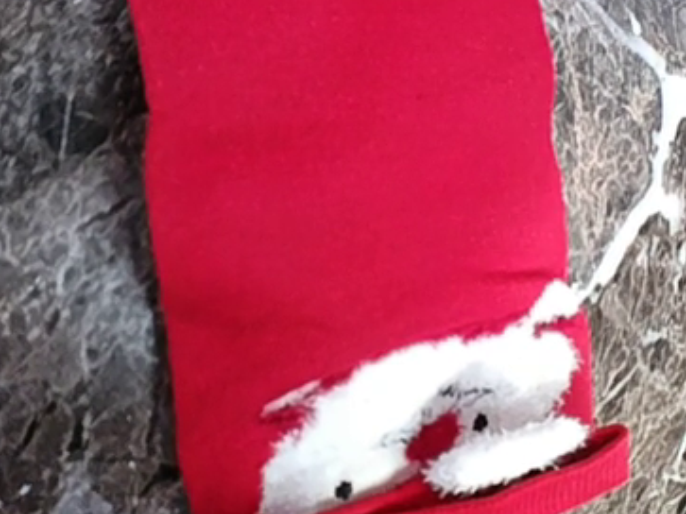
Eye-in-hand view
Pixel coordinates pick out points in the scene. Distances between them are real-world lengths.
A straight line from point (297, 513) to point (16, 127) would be 7.2 cm long.
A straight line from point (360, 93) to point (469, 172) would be 2.4 cm long.
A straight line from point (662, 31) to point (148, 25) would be 12.4 cm long.
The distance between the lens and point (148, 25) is 8.2 cm.
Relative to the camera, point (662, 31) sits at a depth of 14.1 cm.
